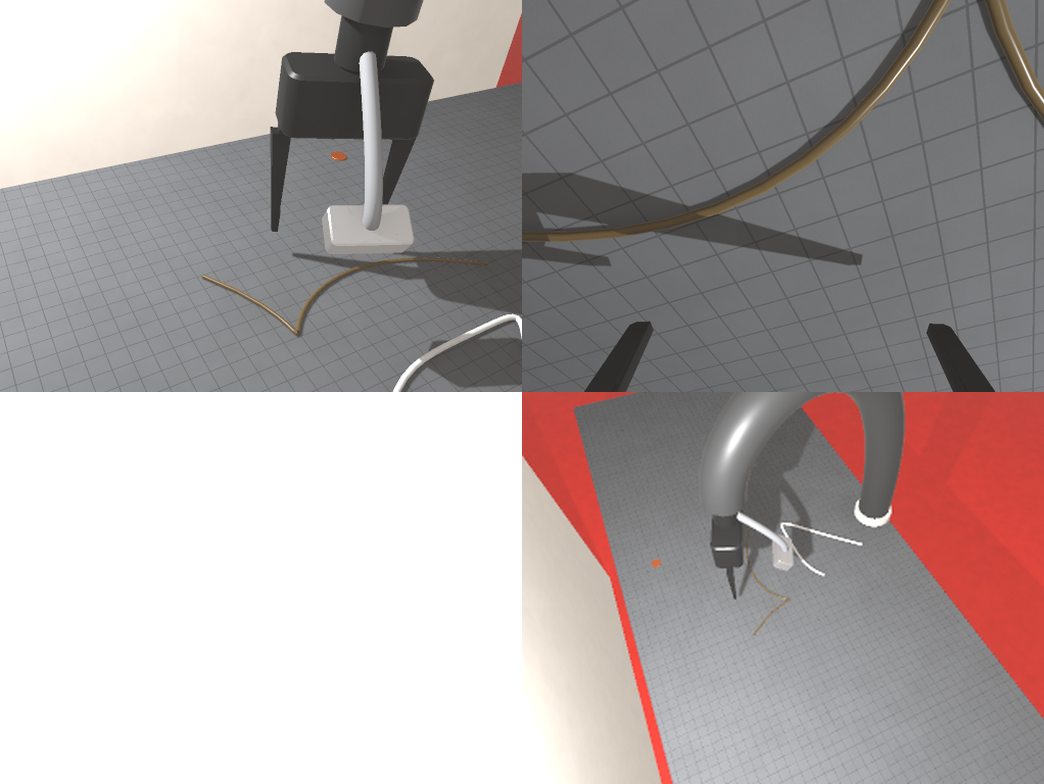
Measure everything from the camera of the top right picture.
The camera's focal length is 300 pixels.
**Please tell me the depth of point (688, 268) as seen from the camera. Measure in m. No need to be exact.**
About 0.13 meters

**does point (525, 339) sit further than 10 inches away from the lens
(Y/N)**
N

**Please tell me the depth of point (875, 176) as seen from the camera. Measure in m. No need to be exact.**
About 0.11 meters

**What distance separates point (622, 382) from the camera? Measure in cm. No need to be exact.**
About 9 centimeters

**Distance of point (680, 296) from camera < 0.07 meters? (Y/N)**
N

